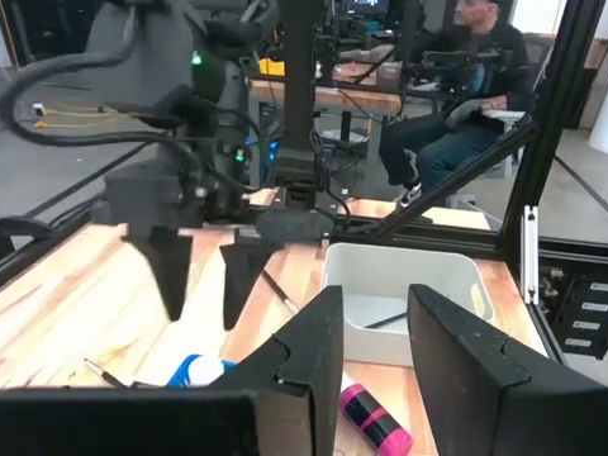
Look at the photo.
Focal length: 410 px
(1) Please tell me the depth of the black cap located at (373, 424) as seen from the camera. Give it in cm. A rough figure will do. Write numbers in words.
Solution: Thirty-seven centimetres
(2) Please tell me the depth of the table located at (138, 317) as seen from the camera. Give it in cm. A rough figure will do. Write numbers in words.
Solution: Fifty-four centimetres
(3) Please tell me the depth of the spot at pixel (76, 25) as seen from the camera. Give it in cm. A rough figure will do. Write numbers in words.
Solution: Four hundred seventy-eight centimetres
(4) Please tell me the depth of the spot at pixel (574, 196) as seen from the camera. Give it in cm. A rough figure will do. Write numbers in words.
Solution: Three hundred centimetres
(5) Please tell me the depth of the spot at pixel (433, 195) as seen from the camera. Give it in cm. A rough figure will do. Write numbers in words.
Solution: Sixty-six centimetres
